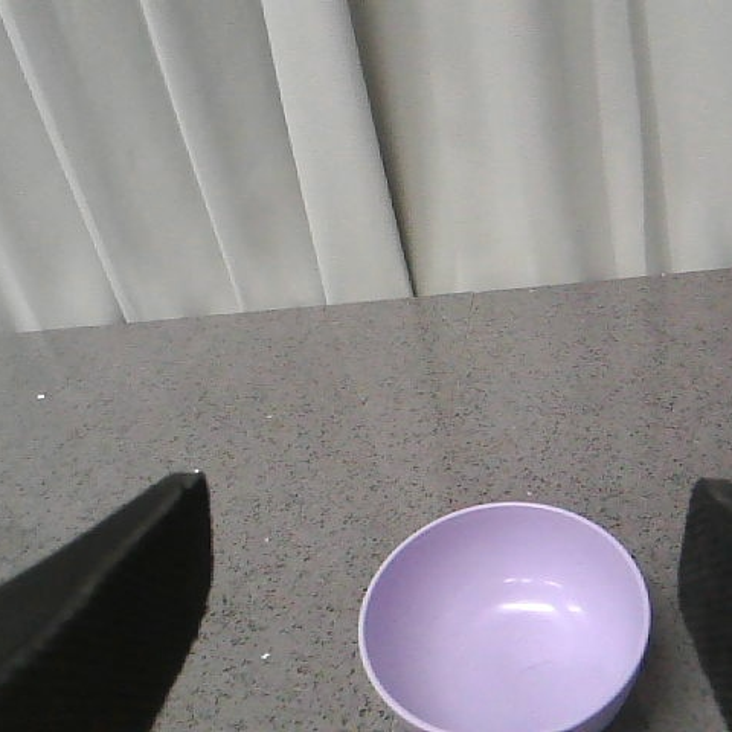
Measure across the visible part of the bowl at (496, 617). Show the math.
Physical size ≈ 13.0 cm
Edges: (360, 617), (648, 617)
Apparent size = 648 - 360 = 288 px
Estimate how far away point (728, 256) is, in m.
0.733
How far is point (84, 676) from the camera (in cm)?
8.1
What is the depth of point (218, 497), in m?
0.546
